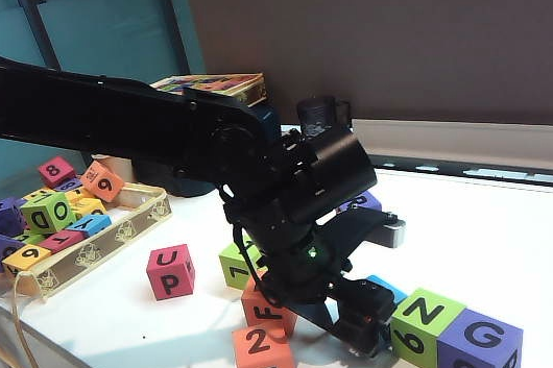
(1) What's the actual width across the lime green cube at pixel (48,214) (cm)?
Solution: 7
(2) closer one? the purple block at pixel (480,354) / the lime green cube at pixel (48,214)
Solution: purple block
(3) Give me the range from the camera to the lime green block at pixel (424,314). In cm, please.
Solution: 44
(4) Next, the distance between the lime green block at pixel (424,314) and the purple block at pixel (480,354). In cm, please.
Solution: 6
